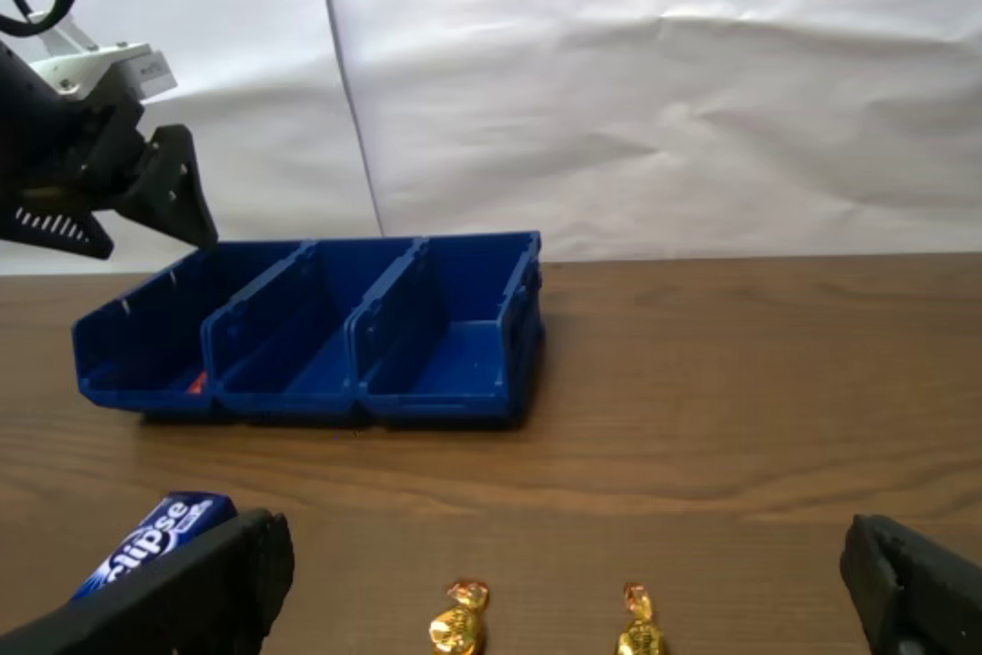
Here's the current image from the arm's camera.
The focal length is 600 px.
> Which side of the photo is the blue pack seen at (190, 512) on, right or left?
Left
> In OpenGL-style texture coordinates with v = 0 at the bottom of the image, which has the smaller v, the gold-wrapped candy seen at (457, 626) or the blue pack?
The gold-wrapped candy
> If you rotated this photo by 180 degrees, would the blue pack be the lower of the two, compared with the gold-wrapped candy seen at (457, 626)?
Yes
> In a 180-degree rotated copy of this photo, is the gripper to the right of the blue pack?
No
